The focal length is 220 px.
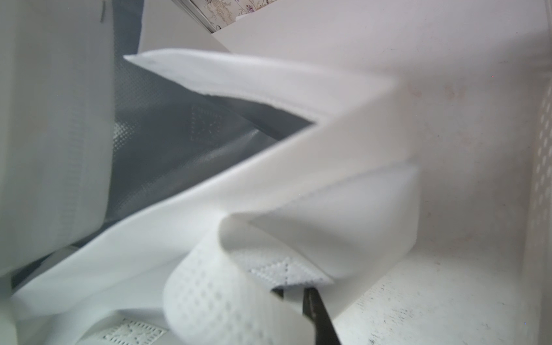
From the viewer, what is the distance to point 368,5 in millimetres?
374

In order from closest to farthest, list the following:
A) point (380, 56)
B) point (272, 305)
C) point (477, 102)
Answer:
point (272, 305) → point (477, 102) → point (380, 56)

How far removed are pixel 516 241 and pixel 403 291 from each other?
0.345 ft

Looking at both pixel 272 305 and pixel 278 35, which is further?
pixel 278 35

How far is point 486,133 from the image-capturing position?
8.48 inches

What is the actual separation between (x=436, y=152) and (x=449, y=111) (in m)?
0.050

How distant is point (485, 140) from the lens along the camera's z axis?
214mm

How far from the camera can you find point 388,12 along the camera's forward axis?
0.344 metres

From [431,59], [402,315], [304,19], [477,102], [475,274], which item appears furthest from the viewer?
[304,19]

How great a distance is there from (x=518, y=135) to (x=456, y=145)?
0.049 metres

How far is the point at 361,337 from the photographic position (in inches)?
8.80

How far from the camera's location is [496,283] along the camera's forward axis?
0.581 feet

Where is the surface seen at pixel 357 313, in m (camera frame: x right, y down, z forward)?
(0.090, 0.144, 0.233)

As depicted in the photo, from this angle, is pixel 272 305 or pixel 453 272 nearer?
pixel 272 305

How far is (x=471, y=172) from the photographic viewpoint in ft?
0.697

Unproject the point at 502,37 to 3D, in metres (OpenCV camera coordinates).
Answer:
(0.260, -0.144, 0.235)

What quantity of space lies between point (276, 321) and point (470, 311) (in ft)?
0.742

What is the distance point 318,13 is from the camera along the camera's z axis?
17.64 inches

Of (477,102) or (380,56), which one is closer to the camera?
(477,102)

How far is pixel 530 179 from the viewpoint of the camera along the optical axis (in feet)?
0.606

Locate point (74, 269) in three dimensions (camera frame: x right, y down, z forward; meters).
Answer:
(-0.076, 0.034, 0.087)

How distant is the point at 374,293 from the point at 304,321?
8.27 inches

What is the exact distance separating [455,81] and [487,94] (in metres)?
0.037
